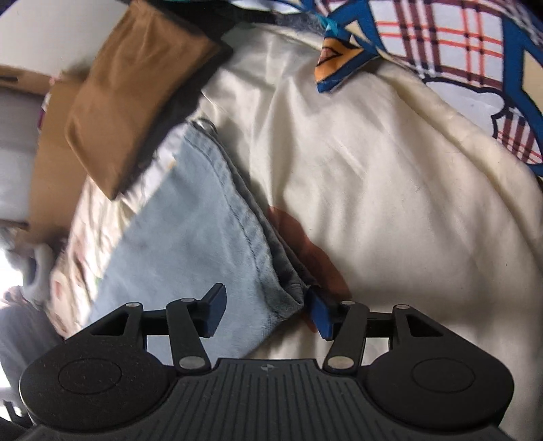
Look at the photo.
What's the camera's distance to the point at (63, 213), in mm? 684 mm
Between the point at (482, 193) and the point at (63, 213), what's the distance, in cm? 105.9 cm
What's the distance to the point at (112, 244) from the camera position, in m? 0.374 m
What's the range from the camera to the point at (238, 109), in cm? 22.1 cm
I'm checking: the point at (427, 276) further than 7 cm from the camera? yep
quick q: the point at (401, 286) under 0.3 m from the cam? yep
